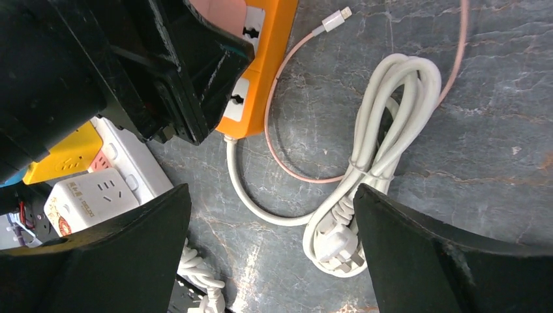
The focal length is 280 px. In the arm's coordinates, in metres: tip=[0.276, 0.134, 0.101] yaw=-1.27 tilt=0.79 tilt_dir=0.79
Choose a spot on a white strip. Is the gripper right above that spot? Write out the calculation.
White strip: pixel (145, 171)
Where the gripper would land: (322, 156)
Offset right in the image ≈ -0.186 m
Offset up in the image ≈ -0.028 m
Image right, in the arm's axes = (cos(yaw), sin(yaw)) = (cos(-1.27), sin(-1.27)) = (0.296, -0.955)
Image up, in the arm's axes = (-sin(yaw), cos(yaw)) = (0.955, 0.296)
Move = offset right × image right + offset up × image up = -0.186 × (0.296, -0.955) + (-0.028) × (0.955, 0.296) = (-0.082, 0.169) m
Target = tip + move = (0.276, 0.134) + (-0.082, 0.169) = (0.194, 0.303) m
Distance to move = √((-0.082)² + 0.169²) = 0.188 m
Lined up (within 0.02 m)? 0.188 ≥ 0.02, so no
